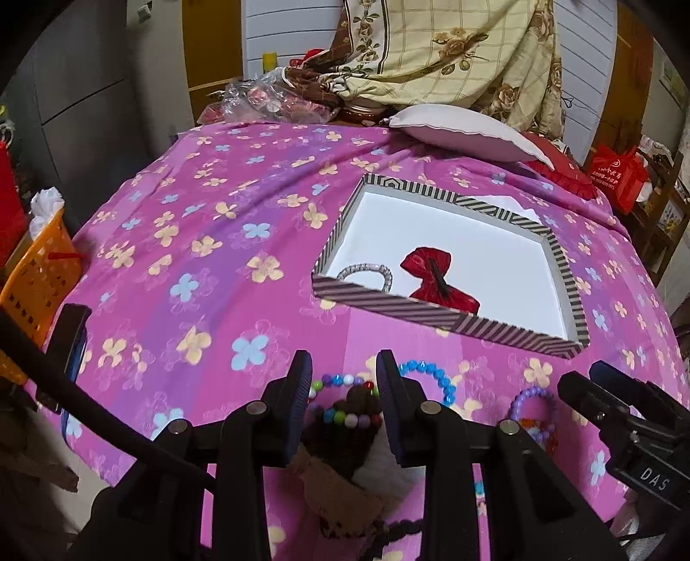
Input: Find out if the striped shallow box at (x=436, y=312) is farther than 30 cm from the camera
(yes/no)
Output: No.
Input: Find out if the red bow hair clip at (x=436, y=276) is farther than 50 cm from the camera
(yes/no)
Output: No.
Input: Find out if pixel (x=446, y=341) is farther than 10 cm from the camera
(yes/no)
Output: Yes.
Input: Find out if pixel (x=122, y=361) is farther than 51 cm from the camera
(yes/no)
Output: No.
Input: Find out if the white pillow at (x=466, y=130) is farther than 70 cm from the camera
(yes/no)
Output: No.
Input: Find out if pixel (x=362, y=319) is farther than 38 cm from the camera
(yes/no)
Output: No.
